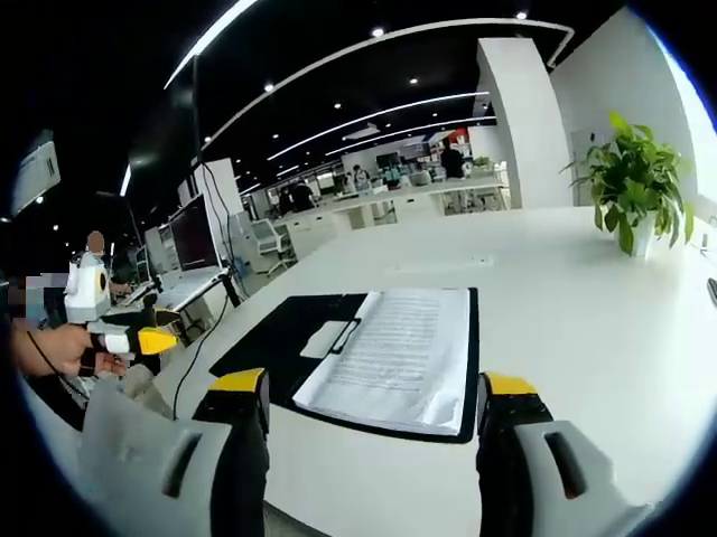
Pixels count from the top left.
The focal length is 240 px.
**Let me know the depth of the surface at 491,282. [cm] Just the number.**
44.8

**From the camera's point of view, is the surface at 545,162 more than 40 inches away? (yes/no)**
Yes

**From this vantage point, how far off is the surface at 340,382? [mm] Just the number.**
297

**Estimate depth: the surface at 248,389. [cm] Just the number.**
11.2

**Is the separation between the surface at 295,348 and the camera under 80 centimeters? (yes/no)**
Yes

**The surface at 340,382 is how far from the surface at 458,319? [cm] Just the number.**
21.1

